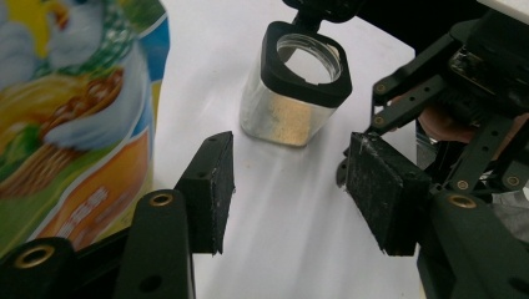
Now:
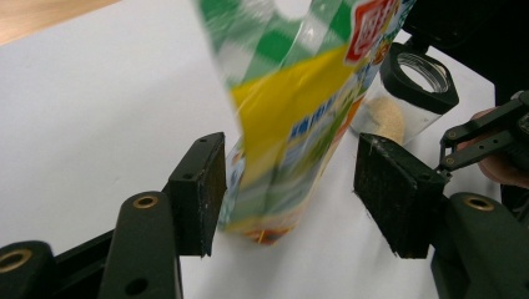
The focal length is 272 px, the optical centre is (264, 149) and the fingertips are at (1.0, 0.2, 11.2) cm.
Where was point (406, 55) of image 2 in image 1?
[293, 36]
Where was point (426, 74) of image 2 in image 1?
[320, 55]
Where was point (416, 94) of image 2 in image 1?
[300, 88]
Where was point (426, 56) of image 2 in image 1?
[317, 35]
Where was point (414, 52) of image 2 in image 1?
[303, 32]
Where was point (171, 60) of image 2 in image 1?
out of view
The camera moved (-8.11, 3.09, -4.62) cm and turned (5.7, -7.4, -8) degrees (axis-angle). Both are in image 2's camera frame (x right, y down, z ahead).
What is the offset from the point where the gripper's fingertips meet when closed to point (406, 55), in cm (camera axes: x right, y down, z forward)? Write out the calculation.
In image 1: (293, 36)
Lens distortion: small
With the camera's turn undone = (293, 36) rotated by (-5.7, 7.4, 8) degrees = (341, 72)
Disparity in x = 341 - 406 = -65 px
Pixels from centre = 341 - 264 = 77 px
Depth = (focal length * move right - pixels from centre * move ahead) / disparity = (272 * (-8.11) - 77 * (-4.62)) / (-65) = (-2205.92 - (-355.74)) / (-65) = -1850.18 / (-65) = 28.5 cm
Right of the camera: about 15.0 cm
Down from the camera: about -10.0 cm
From the fingertips = (right, down, depth) - fingertips = (15.0, -10.0, 28.5) - (1.0, 0.2, 11.2) = (14.0, -10.2, 17.3) cm
Between the fingers? no
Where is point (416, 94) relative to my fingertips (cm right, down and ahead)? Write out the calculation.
In image 1: (300, 88)
Lens distortion: small
With the camera's turn undone = (300, 88) rotated by (-5.7, 7.4, 8) degrees = (342, 123)
Disparity in x = 342 - 416 = -74 px
Pixels from centre = 342 - 264 = 78 px
Depth = (focal length * move right - pixels from centre * move ahead) / disparity = (272 * (-8.11) - 78 * (-4.62)) / (-74) = (-2205.92 - (-360.36)) / (-74) = -1845.56 / (-74) = 24.9 cm
Right of the camera: about 14.0 cm
Down from the camera: about -5.2 cm
From the fingertips = (right, down, depth) - fingertips = (14.0, -5.2, 24.9) - (1.0, 0.2, 11.2) = (13.0, -5.4, 13.7) cm
Between the fingers? no
